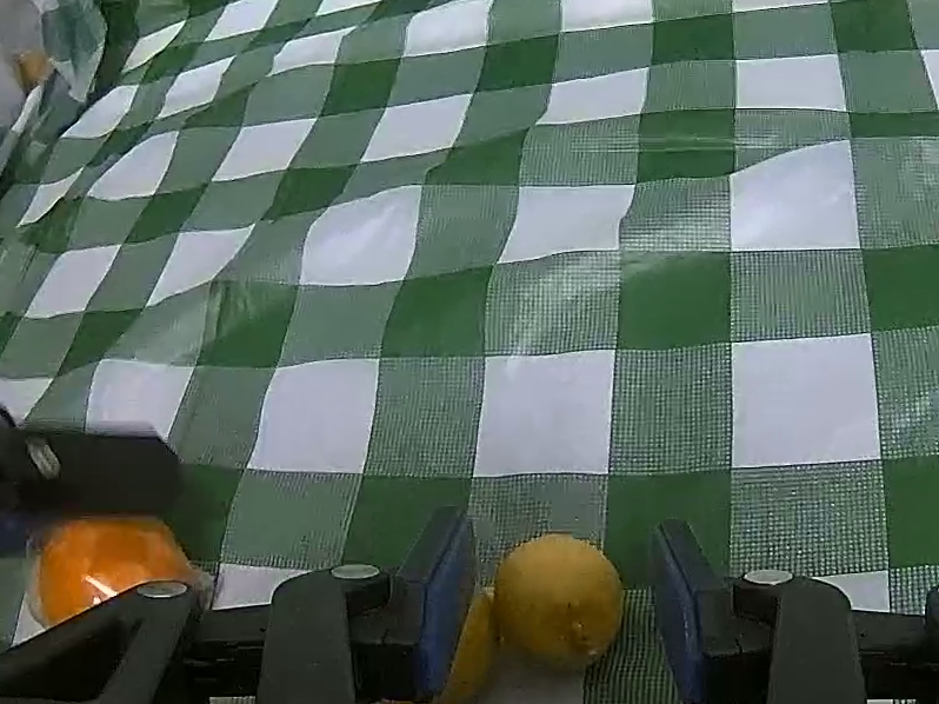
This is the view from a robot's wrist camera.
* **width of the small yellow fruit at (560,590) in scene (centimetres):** 2.6
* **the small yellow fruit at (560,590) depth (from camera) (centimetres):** 16.2
